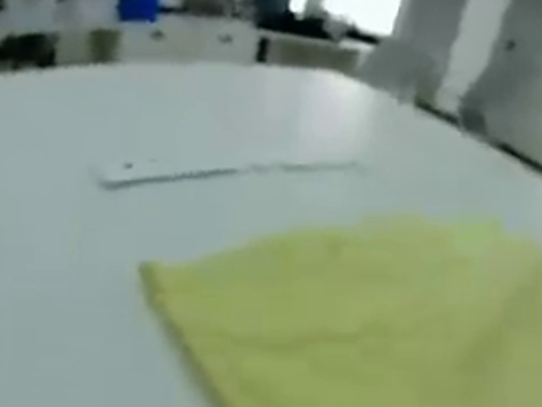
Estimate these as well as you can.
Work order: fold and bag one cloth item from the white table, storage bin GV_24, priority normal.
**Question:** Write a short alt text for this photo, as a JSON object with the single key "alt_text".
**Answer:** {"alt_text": "A blurry view of a yellow cloth and a thin, pale strip on a white tabletop"}

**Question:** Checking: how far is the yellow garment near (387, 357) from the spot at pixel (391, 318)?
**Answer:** 3.3 cm

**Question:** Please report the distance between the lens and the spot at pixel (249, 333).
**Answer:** 20.6 cm

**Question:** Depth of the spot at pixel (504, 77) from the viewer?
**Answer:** 407.2 cm

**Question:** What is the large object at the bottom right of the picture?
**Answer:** A piece of yellow fabric

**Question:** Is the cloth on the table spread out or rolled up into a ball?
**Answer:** Spread out

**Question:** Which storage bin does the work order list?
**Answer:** GV_24

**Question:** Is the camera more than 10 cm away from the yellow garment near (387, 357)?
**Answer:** yep

